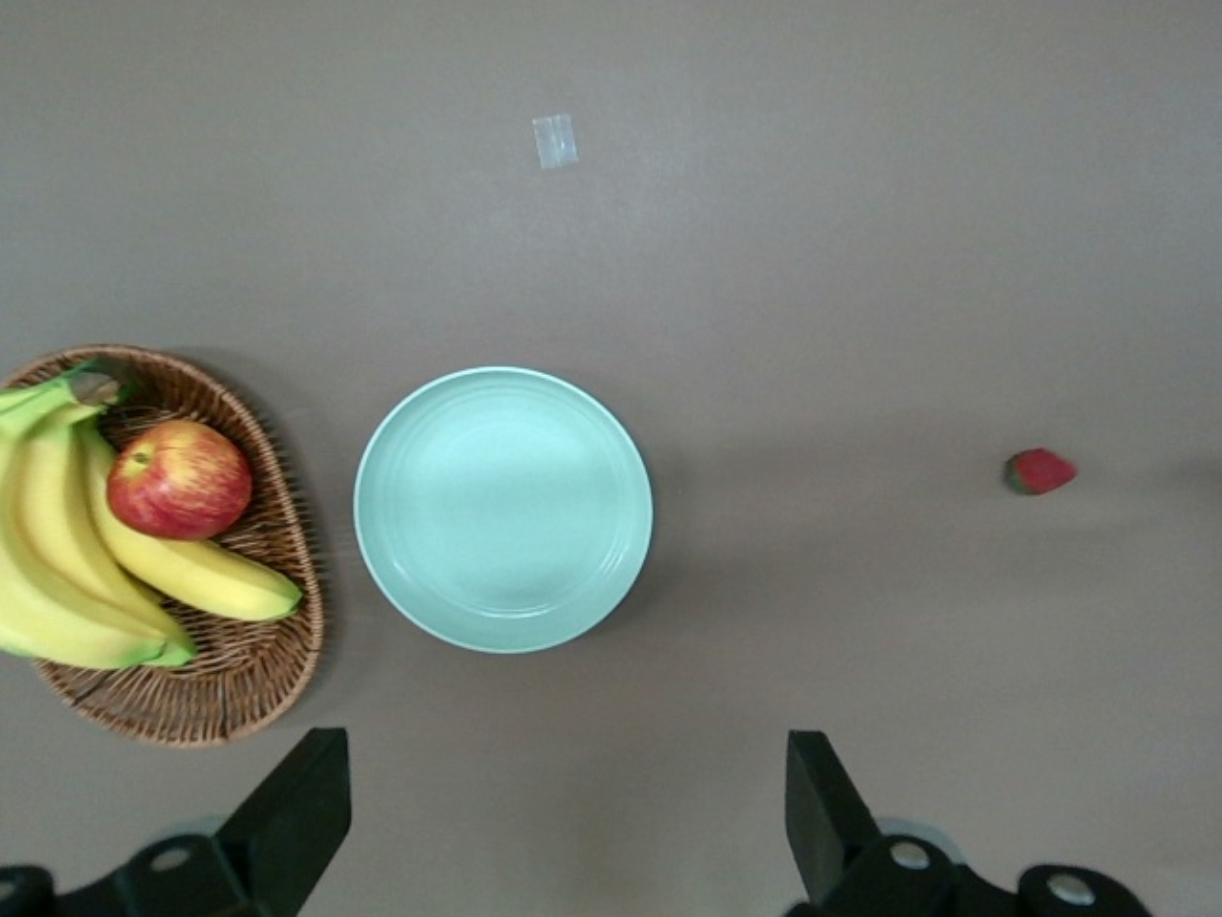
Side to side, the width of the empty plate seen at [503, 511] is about 20 centimeters.
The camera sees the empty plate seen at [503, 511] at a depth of 51 centimeters.
